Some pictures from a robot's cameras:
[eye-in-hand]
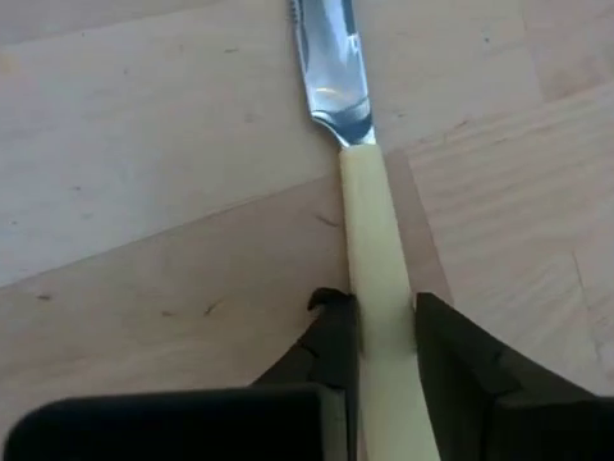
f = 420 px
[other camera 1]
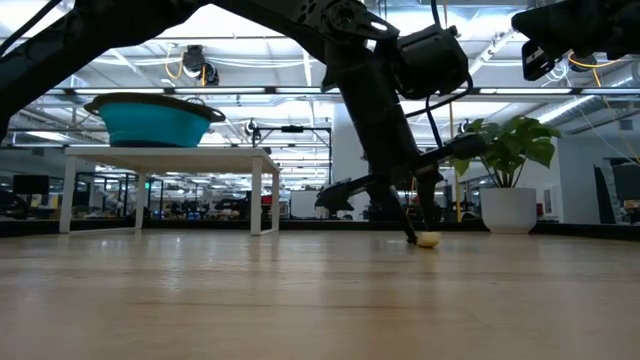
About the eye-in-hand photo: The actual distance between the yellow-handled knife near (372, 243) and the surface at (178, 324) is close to 4.4 cm.
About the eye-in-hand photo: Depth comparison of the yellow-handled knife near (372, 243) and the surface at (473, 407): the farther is the yellow-handled knife near (372, 243).
